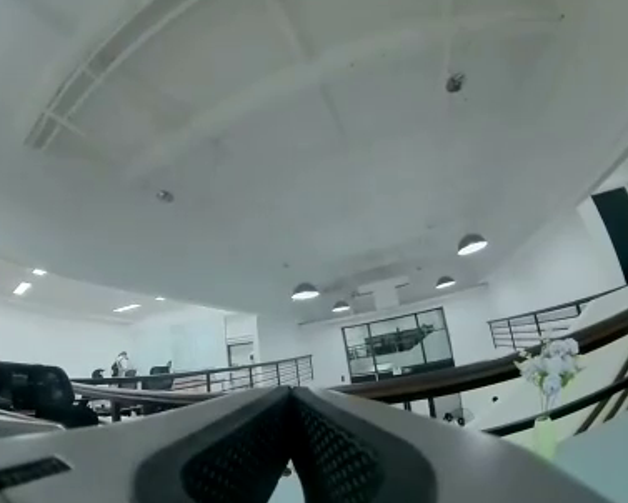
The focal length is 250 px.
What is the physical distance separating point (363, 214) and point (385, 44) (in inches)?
105.99

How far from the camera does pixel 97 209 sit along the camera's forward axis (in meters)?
2.593

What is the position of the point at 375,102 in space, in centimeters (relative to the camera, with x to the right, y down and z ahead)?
(69.5, -165.4, 257.1)

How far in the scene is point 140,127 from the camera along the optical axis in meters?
2.232

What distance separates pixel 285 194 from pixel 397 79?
2.099 meters

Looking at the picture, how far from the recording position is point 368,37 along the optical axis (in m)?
1.924

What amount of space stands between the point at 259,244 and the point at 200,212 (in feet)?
4.326

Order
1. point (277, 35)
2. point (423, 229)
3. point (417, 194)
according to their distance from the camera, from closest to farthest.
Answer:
point (277, 35) → point (417, 194) → point (423, 229)

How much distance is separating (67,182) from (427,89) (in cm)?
432.6

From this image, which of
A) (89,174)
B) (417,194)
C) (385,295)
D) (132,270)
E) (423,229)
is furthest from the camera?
(385,295)

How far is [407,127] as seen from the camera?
9.449 ft

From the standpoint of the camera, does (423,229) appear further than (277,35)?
Yes

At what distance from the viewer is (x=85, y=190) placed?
2.439 meters

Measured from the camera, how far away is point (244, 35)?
1.750 meters

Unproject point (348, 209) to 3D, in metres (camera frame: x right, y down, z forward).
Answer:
(0.584, -0.710, 4.172)

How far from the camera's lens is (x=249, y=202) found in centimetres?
370.1

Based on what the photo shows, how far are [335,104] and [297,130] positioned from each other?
0.531 meters

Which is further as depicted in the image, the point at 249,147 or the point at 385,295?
the point at 385,295

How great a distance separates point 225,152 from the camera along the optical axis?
285.5 cm

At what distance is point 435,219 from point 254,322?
15.488 ft

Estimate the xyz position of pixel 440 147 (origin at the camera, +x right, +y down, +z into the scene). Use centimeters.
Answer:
(173.3, -143.0, 316.7)

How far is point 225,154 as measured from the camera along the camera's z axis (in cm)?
287.8

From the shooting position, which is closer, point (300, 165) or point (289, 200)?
point (300, 165)
